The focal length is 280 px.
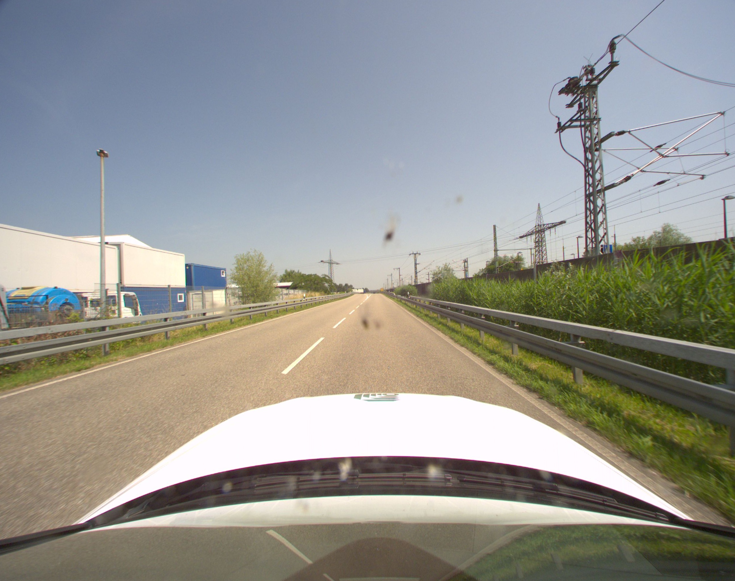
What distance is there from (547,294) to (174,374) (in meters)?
9.24

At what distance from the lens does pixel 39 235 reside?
42.4ft

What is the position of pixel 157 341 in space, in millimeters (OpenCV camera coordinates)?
(-6687, 1613, 8543)

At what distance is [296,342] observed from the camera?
26.7 feet

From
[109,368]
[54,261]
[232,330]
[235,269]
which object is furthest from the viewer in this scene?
[235,269]

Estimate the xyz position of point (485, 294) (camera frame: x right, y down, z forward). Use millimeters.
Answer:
(4396, 196, 10741)

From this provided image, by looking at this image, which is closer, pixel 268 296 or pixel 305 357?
pixel 305 357

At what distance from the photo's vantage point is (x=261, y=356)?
6.48 m

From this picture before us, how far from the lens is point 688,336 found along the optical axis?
4174 mm

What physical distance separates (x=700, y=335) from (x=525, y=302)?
501cm

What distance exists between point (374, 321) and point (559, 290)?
25.9 feet

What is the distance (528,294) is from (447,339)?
3.01 metres

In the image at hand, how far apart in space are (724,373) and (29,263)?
21.3 m

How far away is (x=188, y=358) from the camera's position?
6352 millimetres

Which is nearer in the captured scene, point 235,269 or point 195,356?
point 195,356

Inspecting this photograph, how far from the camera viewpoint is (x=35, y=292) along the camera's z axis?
10743 millimetres

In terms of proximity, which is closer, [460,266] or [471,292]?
[471,292]

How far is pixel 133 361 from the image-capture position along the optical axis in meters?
6.17

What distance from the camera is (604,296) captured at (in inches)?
230

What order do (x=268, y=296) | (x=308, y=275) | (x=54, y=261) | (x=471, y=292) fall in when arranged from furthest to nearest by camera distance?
(x=308, y=275) > (x=268, y=296) > (x=54, y=261) > (x=471, y=292)

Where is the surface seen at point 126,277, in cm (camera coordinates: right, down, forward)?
(-1572, -69, 1759)

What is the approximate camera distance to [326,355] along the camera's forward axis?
6.44 metres

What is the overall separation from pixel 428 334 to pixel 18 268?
17756 mm
